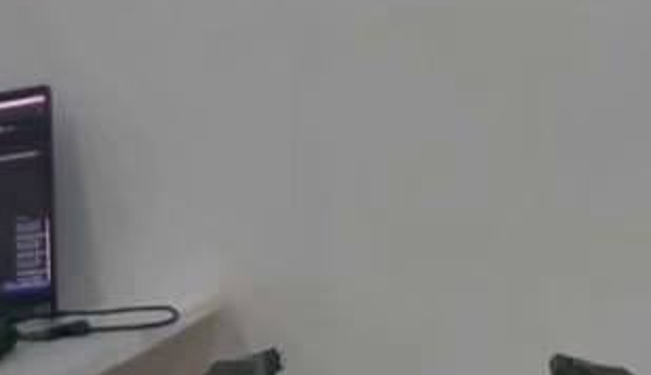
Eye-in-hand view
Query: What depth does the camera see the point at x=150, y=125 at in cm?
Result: About 83.7 cm
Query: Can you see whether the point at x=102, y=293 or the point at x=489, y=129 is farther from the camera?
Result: The point at x=102, y=293
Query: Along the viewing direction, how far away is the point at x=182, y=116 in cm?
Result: About 82.6 cm
